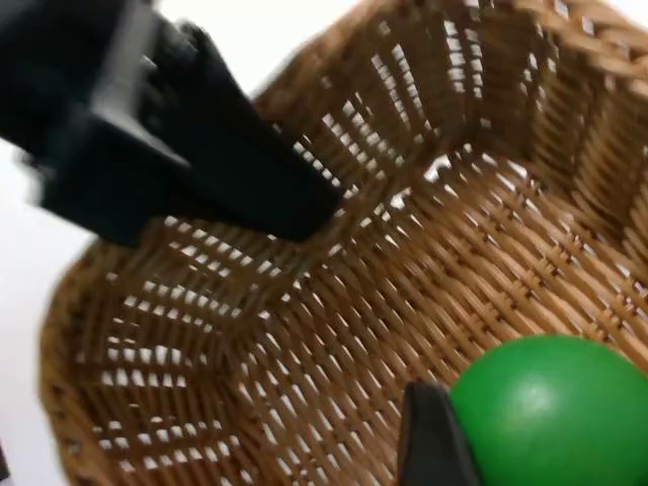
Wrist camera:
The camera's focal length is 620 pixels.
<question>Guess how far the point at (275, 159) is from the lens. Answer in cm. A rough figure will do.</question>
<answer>It's roughly 19 centimetres from the lens.</answer>
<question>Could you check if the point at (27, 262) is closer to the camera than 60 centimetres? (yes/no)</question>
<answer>yes</answer>
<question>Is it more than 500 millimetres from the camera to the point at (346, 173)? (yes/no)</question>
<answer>no</answer>
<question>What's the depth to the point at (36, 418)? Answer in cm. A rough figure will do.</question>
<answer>Roughly 36 centimetres from the viewpoint.</answer>
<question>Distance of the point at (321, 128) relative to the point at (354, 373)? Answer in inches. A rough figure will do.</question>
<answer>About 4 inches.</answer>
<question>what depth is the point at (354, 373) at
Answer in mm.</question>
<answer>Approximately 263 millimetres.</answer>
